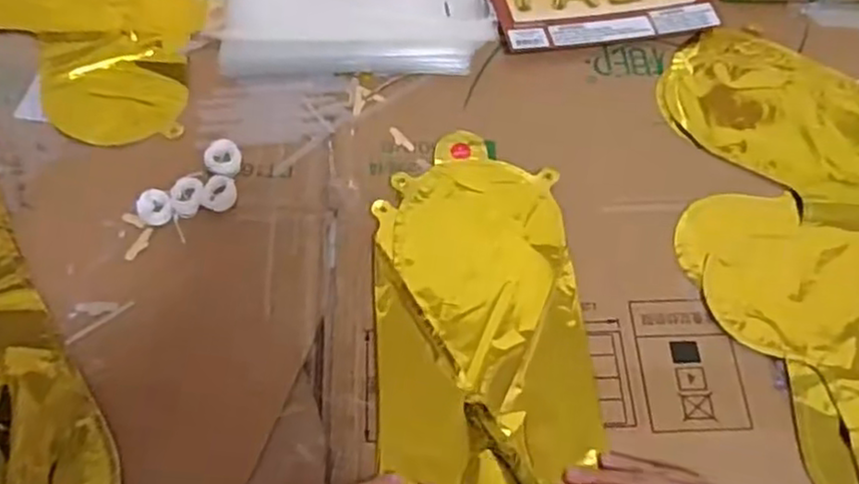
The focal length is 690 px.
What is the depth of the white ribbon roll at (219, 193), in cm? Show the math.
Opposite edges: (219, 174), (219, 212)
True size ≈ 2.7 cm
Apparent size = 212 - 174 = 38 px
Distance = focal length * true size / apparent size = 690 * 2.7 / 38 = 49.0 cm
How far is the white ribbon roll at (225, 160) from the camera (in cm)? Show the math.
Opposite edges: (203, 157), (242, 157)
True size ≈ 2.9 cm
Apparent size = 242 - 203 = 39 px
Distance = focal length * true size / apparent size = 690 * 2.9 / 39 = 51.3 cm
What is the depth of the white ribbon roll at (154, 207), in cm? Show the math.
Opposite edges: (135, 207), (172, 207)
True size ≈ 2.6 cm
Apparent size = 172 - 135 = 37 px
Distance = focal length * true size / apparent size = 690 * 2.6 / 37 = 48.5 cm
